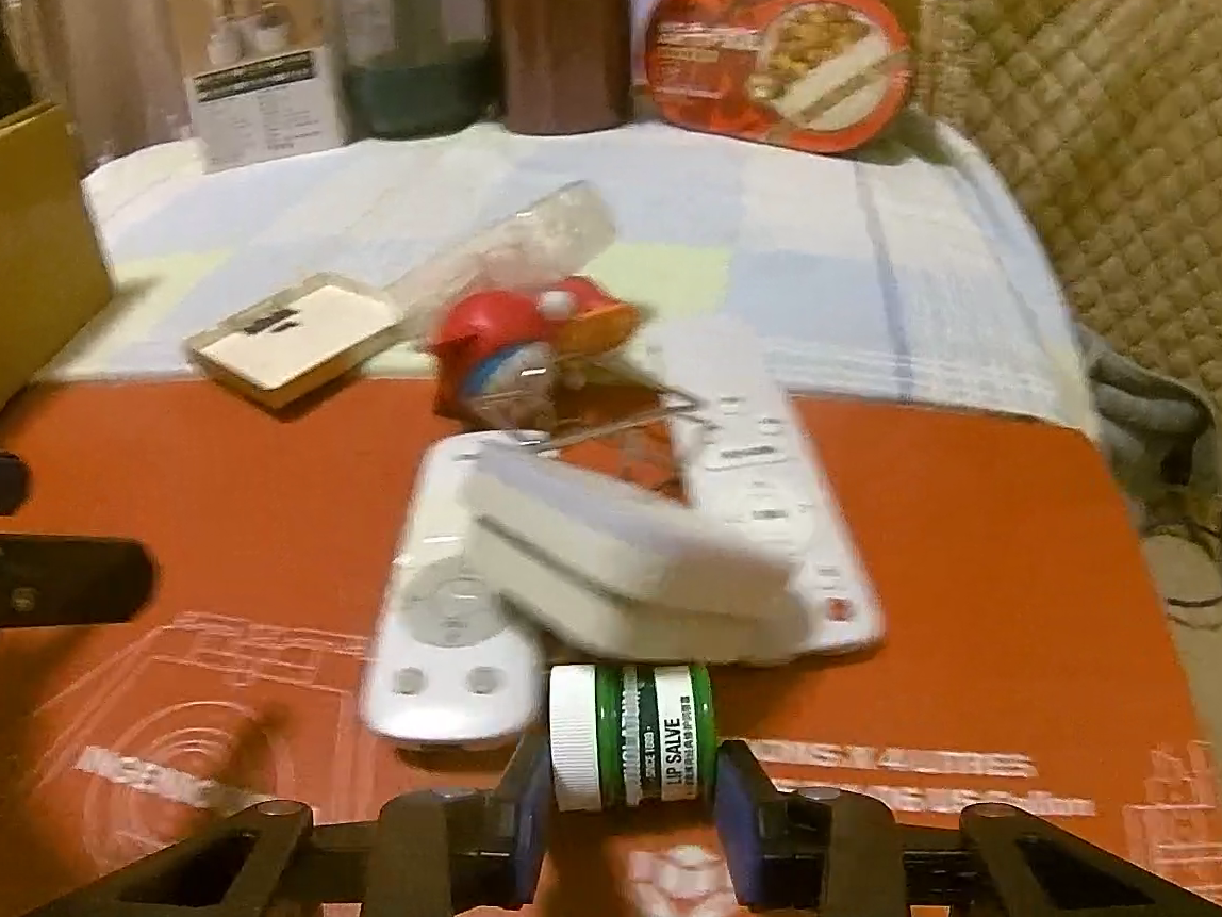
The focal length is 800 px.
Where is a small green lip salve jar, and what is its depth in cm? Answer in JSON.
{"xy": [632, 736], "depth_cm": 13.7}
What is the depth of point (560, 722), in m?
0.135
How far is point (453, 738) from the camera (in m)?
0.174
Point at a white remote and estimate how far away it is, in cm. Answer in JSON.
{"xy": [455, 665], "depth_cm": 18.6}
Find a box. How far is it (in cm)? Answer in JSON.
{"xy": [260, 34], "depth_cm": 47.0}
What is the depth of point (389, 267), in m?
0.377
